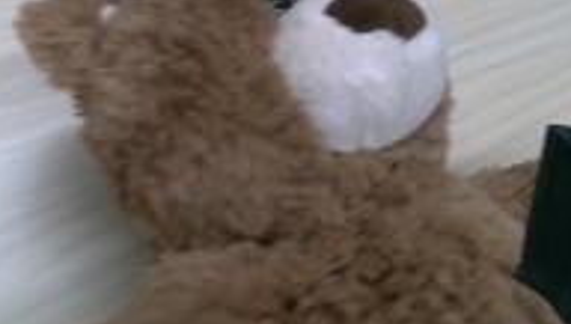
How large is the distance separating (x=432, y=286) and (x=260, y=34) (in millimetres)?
82

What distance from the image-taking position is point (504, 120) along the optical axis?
34.6 cm

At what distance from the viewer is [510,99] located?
0.35 meters

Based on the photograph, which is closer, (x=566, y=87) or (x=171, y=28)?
(x=171, y=28)

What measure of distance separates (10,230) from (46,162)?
0.110 ft

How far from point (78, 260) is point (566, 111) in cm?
25.8

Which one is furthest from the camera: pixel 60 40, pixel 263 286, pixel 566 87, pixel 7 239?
pixel 566 87

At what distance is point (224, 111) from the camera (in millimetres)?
182

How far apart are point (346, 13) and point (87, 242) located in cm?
14.1

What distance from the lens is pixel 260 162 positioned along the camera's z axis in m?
0.18

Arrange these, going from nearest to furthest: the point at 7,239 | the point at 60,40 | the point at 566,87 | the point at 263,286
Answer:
the point at 263,286 → the point at 60,40 → the point at 7,239 → the point at 566,87

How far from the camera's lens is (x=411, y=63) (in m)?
0.19

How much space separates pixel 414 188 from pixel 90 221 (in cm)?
13.4

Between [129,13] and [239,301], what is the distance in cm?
9.1

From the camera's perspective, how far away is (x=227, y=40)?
0.603ft

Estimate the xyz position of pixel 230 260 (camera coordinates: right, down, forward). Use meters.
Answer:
(-0.015, 0.027, 0.178)

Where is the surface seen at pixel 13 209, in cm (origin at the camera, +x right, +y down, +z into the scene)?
(-11.1, 2.0, 25.2)

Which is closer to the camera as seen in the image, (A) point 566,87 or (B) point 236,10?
(B) point 236,10

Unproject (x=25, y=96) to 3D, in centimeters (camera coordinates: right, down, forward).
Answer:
(-11.7, -2.9, 27.5)

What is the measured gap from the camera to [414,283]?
0.18 meters

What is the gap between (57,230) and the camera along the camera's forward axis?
0.833ft

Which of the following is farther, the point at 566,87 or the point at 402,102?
the point at 566,87

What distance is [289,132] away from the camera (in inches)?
7.26
